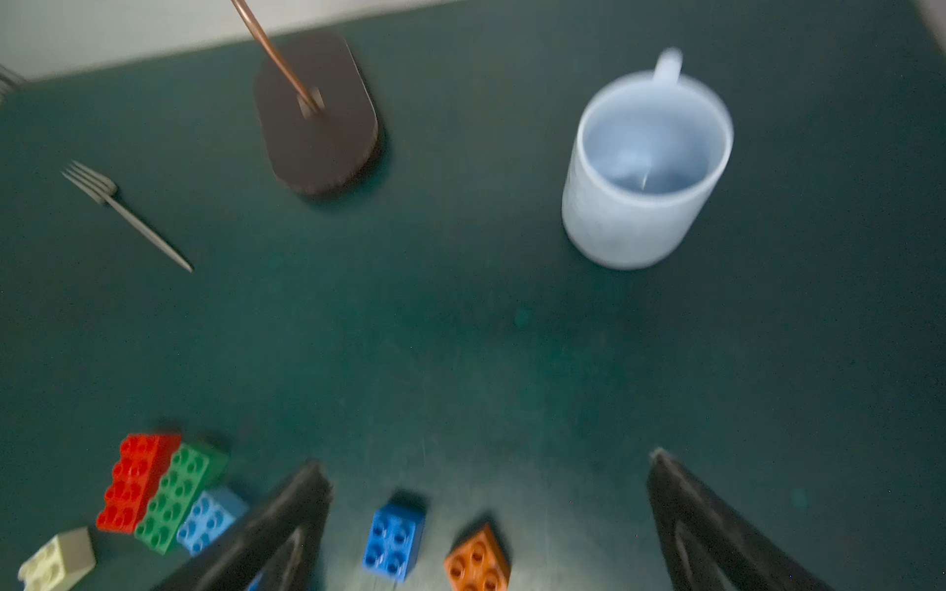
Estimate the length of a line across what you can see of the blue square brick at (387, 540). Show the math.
Actual span ~ 3.5 cm
Opposite edges: (369, 536), (418, 549)
Apparent span = sqrt((418 - 369)**2 + (549 - 536)**2) = 51 px
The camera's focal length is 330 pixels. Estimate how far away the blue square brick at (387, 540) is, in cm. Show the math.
Depth = focal length * actual span / apparent span = 330 * 3.5 / 51 = 22.6 cm
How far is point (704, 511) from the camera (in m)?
0.074
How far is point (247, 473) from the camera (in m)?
0.276
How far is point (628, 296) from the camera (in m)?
0.271
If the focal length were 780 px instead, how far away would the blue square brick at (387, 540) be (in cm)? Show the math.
Depth = focal length * actual span / apparent span = 780 * 3.5 / 51 = 53.5 cm
